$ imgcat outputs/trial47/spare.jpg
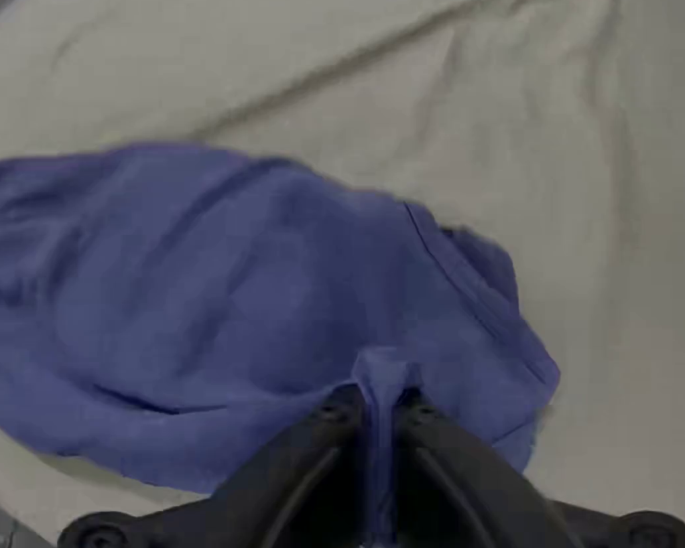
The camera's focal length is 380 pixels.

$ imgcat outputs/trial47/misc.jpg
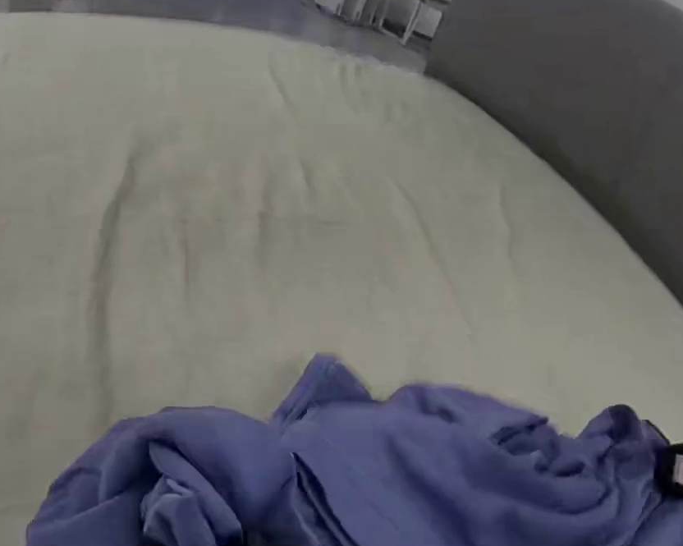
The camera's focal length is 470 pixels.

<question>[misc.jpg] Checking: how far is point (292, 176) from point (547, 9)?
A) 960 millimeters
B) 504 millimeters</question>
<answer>A</answer>
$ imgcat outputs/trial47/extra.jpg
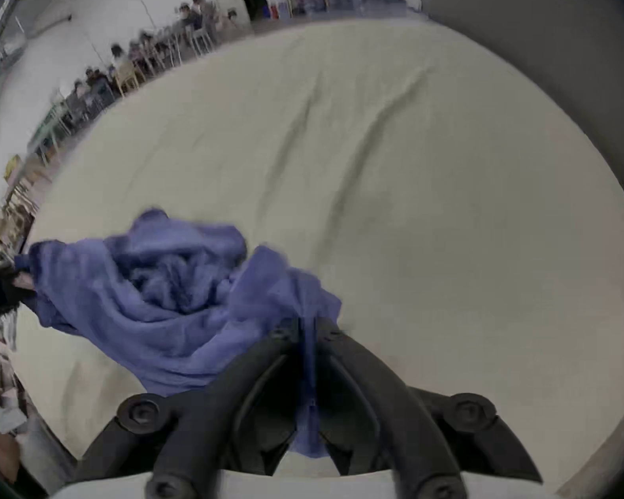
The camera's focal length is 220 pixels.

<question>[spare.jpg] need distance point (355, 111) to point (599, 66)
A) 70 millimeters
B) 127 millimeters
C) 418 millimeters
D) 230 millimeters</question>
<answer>D</answer>
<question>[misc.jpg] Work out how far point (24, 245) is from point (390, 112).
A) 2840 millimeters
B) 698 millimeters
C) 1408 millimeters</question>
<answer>B</answer>
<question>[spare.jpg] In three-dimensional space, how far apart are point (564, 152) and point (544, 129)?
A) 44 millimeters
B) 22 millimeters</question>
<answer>B</answer>
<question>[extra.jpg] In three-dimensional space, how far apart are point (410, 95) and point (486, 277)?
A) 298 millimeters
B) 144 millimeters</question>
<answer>A</answer>
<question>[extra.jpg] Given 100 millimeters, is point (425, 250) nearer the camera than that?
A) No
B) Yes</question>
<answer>A</answer>
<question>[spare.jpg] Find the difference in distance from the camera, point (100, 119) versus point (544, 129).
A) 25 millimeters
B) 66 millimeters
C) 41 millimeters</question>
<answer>C</answer>
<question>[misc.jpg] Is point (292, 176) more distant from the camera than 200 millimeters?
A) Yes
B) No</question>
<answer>A</answer>
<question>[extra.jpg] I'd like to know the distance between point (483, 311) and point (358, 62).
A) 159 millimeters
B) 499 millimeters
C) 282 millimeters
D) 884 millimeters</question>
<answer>B</answer>
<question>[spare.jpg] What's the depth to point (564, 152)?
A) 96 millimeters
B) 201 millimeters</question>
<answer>B</answer>
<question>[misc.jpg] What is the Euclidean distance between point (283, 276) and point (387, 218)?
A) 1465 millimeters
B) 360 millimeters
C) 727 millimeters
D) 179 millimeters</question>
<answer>D</answer>
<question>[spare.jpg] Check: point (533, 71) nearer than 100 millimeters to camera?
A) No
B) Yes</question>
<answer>A</answer>
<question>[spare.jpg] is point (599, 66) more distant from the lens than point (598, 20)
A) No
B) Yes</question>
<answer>A</answer>
